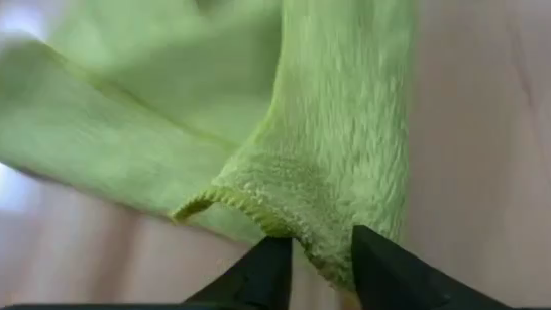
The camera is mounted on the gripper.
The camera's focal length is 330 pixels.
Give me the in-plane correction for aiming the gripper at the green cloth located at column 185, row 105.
left 3 inches and up 1 inch
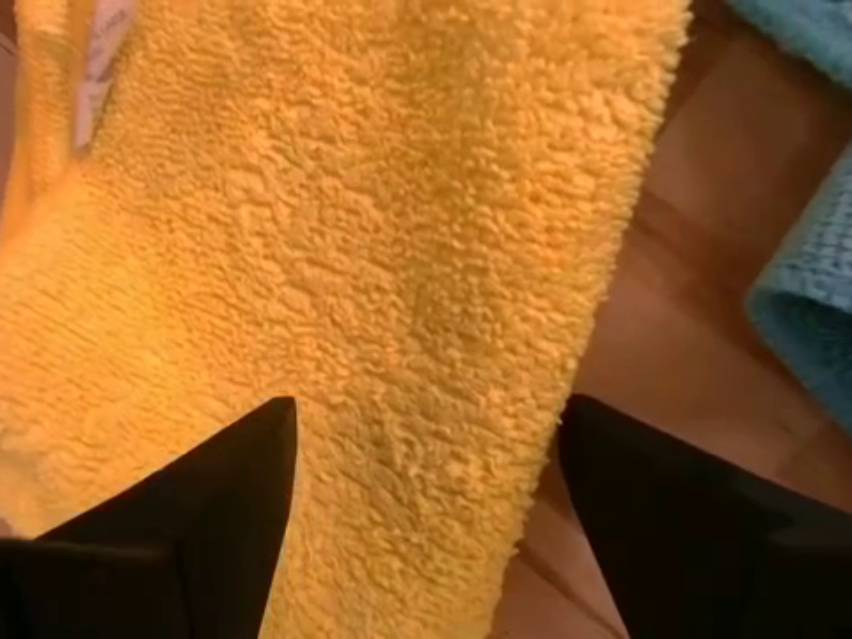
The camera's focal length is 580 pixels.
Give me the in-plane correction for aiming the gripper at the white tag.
left 3 inches and up 3 inches
